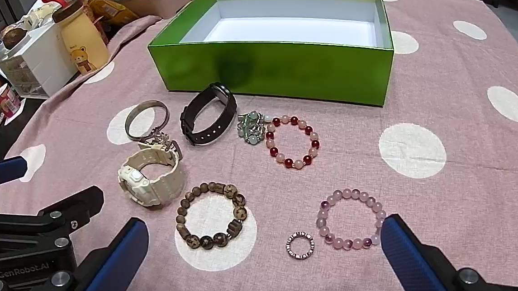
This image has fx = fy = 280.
### What's the grasp width for the green charm? Answer in m. Leave out the unit.
0.028

### camera to the green charm distance pls
Answer in m. Leave out the unit.
0.287

### How far from the camera would you say the green box is? Answer in m. Leave out the unit.
0.291

